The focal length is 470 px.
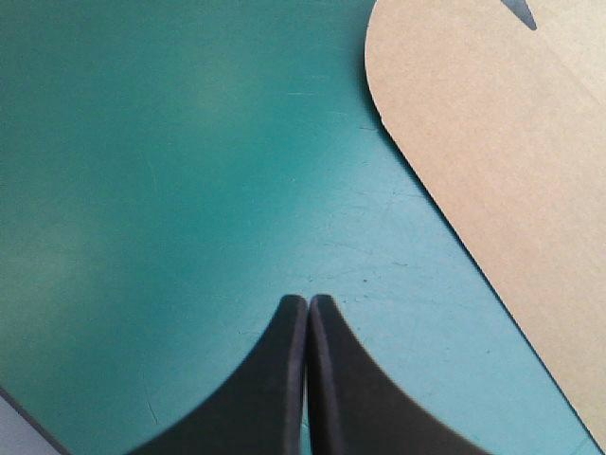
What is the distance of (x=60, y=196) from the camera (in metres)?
0.259

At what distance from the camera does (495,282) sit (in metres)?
0.239

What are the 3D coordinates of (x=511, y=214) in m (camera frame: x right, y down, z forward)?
(0.113, 0.005, 0.254)

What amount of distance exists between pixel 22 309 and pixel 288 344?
19.6 cm

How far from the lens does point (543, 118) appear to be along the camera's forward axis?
0.926ft

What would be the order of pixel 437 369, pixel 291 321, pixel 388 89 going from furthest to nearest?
pixel 388 89 > pixel 437 369 > pixel 291 321

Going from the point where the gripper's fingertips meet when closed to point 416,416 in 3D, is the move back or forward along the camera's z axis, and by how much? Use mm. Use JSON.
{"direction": "back", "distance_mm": 53}

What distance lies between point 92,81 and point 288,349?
26.2 cm

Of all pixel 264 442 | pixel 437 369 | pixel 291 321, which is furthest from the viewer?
pixel 437 369

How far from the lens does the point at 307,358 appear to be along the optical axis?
0.098 meters

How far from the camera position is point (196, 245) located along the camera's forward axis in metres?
0.247

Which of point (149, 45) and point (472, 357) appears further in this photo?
point (149, 45)

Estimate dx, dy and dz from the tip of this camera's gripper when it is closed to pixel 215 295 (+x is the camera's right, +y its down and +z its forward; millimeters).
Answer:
(-45, 13, 113)

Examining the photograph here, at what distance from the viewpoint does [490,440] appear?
8.18 inches

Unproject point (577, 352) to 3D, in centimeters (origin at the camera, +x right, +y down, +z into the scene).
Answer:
(13.0, 6.9, 22.4)

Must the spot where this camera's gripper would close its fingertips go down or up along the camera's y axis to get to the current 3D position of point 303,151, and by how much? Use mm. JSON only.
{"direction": "up", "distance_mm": 64}

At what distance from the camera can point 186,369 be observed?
22.0cm

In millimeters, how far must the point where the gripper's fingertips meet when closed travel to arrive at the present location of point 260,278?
118

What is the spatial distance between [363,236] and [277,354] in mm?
164

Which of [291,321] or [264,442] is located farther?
[291,321]

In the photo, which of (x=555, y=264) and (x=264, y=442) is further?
(x=555, y=264)

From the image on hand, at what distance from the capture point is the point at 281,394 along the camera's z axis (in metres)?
0.075

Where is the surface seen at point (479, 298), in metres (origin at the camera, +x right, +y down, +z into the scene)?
(0.089, 0.046, 0.236)

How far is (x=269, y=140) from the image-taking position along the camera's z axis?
0.276 metres

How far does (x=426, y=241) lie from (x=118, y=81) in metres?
0.210

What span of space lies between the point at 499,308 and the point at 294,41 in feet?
0.673
